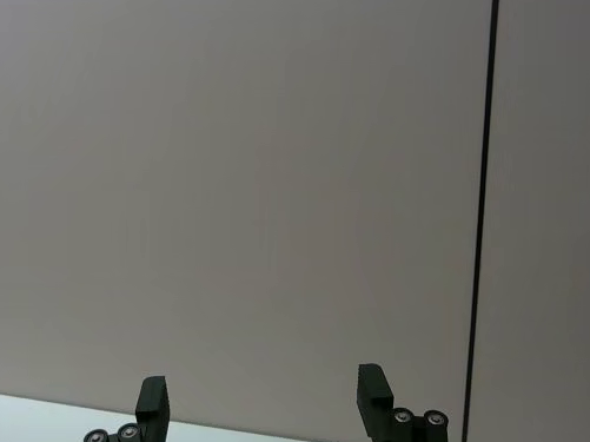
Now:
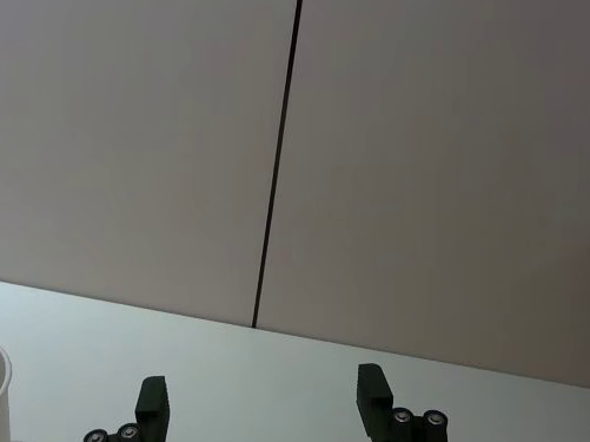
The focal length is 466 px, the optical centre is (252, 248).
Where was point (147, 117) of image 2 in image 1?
[334, 247]
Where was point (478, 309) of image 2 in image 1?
out of view
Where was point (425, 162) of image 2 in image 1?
out of view
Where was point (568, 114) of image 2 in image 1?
out of view
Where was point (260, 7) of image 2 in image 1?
[460, 114]
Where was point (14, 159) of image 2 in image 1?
[191, 306]
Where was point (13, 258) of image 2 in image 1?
[189, 409]
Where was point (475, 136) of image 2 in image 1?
out of view
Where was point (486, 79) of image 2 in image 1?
out of view
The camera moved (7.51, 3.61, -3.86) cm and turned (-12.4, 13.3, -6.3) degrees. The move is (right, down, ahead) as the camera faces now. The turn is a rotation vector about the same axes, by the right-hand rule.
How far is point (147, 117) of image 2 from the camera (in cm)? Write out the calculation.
Match in image 1: (334, 247)
Lens distortion: small
With the camera's turn undone = (334, 247) rotated by (12.4, -13.3, 6.3) degrees = (231, 148)
Disparity in x = 231 - 147 = 84 px
Pixels from centre = 231 - 252 = -21 px
Depth = (focal length * move right - pixels from centre * move ahead) / disparity = (466 * 7.51 - (-21) * (-3.86)) / 84 = (3499.66 - 81.06) / 84 = 3418.6 / 84 = 40.7 cm
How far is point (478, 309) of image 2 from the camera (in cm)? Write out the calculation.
Match in image 1: out of view, so can't triangulate
Estimated depth: about 43.6 cm
